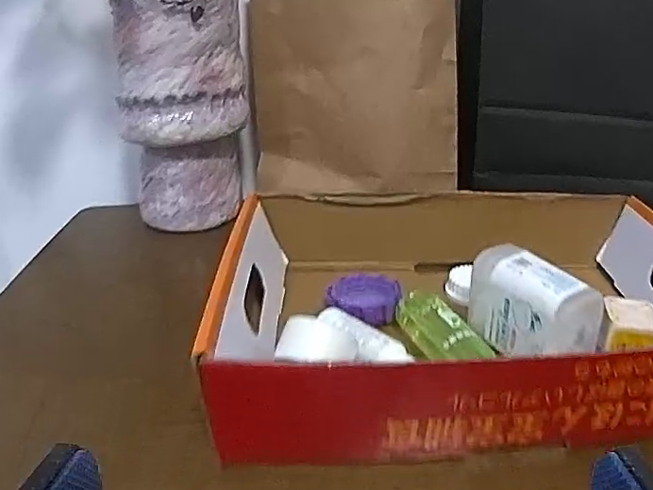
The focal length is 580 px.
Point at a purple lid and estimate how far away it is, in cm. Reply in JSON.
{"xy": [360, 295], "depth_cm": 40.7}
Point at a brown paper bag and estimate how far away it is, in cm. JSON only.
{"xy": [350, 42], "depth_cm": 52.9}
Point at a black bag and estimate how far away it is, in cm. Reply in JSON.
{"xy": [586, 22], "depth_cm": 47.0}
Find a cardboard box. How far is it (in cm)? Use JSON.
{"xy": [288, 247], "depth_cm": 47.6}
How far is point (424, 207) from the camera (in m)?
0.464
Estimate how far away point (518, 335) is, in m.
0.347
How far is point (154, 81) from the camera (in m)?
0.477
